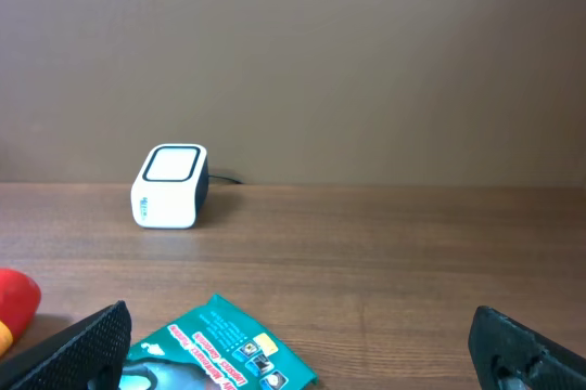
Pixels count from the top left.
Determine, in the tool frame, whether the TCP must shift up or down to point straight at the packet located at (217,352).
down
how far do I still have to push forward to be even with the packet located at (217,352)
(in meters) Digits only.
0.128
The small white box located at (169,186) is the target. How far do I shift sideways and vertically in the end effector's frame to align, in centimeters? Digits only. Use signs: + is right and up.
[-18.2, -12.1]
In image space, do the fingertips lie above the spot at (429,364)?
yes
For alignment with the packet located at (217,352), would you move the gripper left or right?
left
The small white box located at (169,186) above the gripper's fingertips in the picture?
yes
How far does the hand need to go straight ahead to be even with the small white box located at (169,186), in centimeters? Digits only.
37.0
